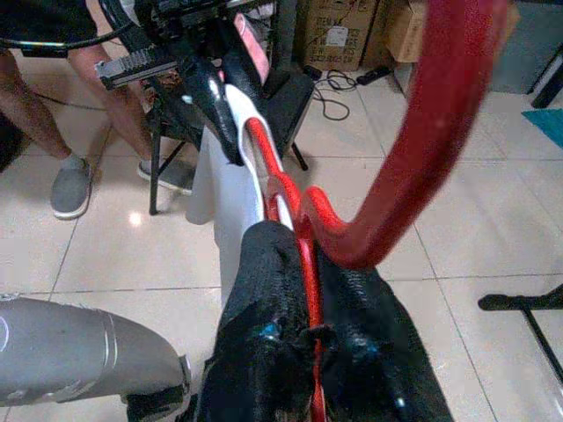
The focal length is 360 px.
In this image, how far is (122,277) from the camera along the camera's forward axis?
1005 mm

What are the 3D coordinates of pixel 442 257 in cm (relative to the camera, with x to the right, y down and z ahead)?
(49.1, 15.2, 108.3)

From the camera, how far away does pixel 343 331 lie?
0.061 meters

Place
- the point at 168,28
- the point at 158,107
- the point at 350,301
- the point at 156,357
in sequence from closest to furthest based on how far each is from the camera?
the point at 350,301, the point at 168,28, the point at 156,357, the point at 158,107

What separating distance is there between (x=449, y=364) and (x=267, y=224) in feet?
3.285

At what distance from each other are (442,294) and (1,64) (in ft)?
4.291

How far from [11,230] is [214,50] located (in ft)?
3.934

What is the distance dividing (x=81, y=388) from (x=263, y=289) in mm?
373

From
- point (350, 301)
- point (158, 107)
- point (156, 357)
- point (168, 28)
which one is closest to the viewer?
point (350, 301)

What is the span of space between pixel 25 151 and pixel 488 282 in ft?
5.342

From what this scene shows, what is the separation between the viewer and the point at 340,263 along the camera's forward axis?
0.065 meters

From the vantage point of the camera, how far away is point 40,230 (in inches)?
42.94

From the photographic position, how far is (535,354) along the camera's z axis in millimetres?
923

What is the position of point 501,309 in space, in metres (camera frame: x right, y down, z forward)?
(0.611, 0.284, 0.980)

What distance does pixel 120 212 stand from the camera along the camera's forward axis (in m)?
1.147

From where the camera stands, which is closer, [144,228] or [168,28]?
[168,28]

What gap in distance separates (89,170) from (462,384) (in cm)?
129.3

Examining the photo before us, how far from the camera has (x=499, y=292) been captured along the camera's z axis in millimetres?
1025

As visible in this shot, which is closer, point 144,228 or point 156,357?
point 156,357

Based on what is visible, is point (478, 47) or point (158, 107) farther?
point (158, 107)

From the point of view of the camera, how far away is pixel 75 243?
3.493ft

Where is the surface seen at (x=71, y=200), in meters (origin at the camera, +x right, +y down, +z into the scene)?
(-0.665, -0.021, 1.119)

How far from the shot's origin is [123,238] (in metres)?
1.084
